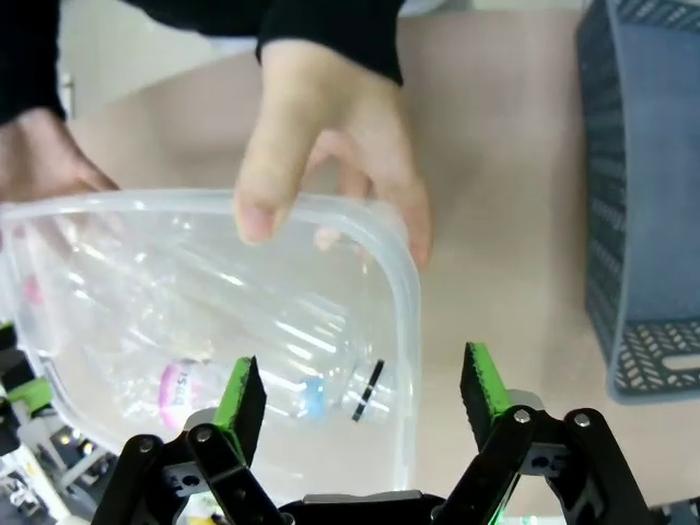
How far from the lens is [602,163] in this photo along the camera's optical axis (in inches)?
9.65

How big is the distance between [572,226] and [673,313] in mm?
150

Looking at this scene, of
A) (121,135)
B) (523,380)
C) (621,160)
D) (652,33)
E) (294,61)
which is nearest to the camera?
(294,61)

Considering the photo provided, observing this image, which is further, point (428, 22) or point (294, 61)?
point (428, 22)

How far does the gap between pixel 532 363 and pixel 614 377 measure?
0.147 m

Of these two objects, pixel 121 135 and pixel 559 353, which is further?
pixel 121 135

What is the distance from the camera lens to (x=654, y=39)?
23.5cm

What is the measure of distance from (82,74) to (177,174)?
1.653m

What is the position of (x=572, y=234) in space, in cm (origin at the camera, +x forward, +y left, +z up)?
(31.8, -20.0, 3.3)

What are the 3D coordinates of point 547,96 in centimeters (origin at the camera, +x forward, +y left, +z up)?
(28.9, -16.9, 15.0)

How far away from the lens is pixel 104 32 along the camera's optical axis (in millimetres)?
1293

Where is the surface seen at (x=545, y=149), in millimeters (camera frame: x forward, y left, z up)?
(304, -169, 105)

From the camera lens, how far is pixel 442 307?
14.79 inches

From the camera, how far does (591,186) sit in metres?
0.286

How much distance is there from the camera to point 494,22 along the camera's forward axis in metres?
0.281

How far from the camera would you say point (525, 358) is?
0.366 meters

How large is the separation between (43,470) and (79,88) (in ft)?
5.875

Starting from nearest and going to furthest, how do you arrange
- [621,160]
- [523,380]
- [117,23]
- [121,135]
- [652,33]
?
[621,160]
[652,33]
[523,380]
[121,135]
[117,23]

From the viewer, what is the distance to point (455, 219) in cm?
34.7

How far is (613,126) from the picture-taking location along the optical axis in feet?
0.669

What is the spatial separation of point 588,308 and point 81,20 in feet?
7.189

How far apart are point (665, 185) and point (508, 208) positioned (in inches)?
6.29
